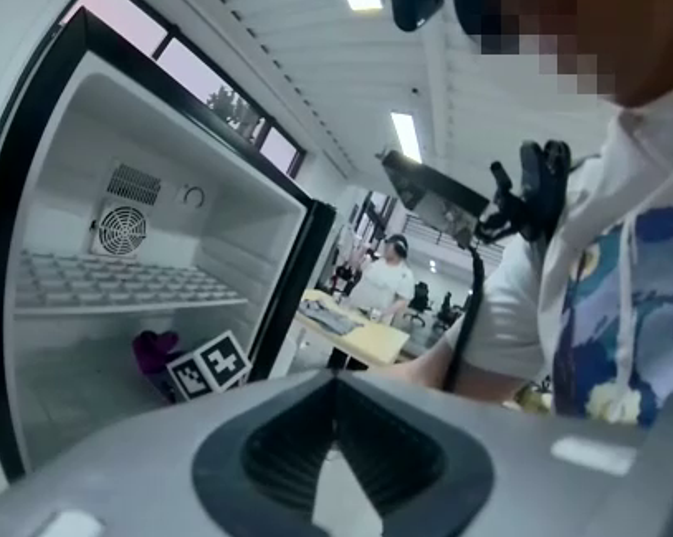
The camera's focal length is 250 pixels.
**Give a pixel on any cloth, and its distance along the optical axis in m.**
<154, 354>, 0.33 m

